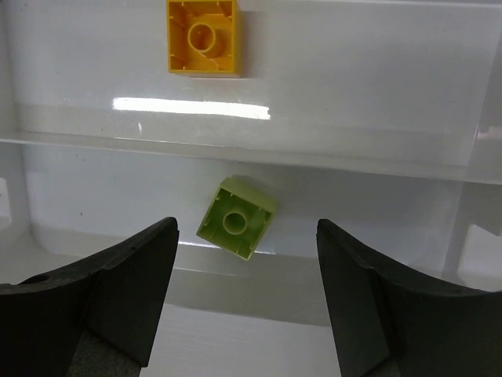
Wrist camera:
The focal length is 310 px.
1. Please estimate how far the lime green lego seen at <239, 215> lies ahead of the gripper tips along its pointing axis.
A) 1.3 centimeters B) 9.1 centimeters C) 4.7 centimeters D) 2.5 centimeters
A) 1.3 centimeters
